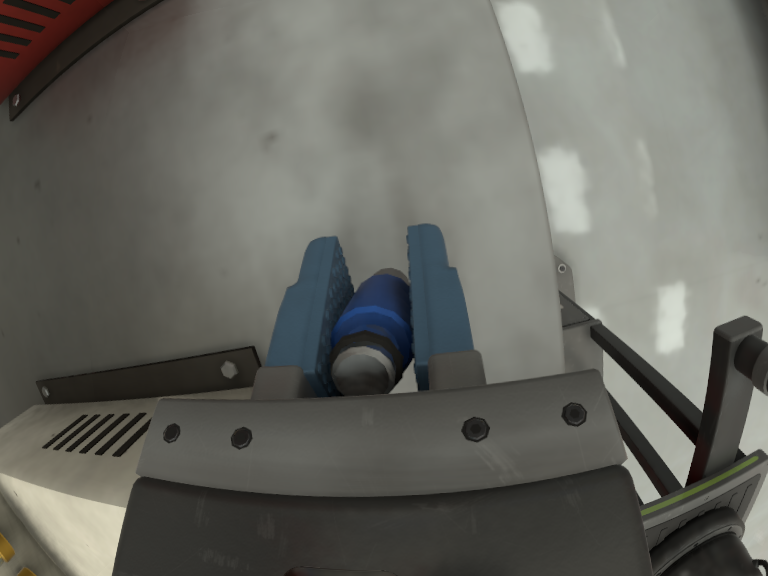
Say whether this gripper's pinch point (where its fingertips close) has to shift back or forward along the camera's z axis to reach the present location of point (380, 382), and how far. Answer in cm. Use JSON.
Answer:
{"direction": "back", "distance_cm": 5.3}

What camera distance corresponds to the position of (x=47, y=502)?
126mm

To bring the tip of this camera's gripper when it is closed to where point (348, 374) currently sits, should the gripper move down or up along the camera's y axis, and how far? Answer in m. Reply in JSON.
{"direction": "down", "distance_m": 0.024}

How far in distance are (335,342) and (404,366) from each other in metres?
0.019

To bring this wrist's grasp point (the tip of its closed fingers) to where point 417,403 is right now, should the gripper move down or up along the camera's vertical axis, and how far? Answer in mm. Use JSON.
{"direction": "down", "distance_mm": 26}

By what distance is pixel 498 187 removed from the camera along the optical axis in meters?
0.182

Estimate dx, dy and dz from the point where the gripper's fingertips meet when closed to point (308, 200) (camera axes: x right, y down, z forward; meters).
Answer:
(-0.039, -0.041, 0.061)

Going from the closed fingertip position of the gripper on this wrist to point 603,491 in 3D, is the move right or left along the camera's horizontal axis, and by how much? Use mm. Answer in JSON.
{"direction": "right", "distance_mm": 35}

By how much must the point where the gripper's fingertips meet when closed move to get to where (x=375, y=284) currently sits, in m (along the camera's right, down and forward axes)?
(-0.002, 0.004, -0.017)

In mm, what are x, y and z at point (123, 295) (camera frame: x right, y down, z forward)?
(-181, 5, 220)

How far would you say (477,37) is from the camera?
162 mm

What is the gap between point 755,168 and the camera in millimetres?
880

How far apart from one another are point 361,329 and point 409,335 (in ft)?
0.041

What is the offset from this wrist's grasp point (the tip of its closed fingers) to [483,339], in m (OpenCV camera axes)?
(0.056, 0.034, 0.072)

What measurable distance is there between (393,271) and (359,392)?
0.071 meters

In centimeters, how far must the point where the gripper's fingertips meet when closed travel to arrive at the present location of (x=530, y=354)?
11.9

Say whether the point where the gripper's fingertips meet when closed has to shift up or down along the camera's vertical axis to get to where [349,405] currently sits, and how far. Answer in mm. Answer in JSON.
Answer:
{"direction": "down", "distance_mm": 27}

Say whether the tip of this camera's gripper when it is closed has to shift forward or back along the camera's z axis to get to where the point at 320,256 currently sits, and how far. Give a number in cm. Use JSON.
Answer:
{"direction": "back", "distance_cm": 2.0}

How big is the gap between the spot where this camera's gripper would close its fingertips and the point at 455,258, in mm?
74

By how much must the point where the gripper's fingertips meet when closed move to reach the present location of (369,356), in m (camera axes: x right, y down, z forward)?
(-0.002, 0.019, -0.054)
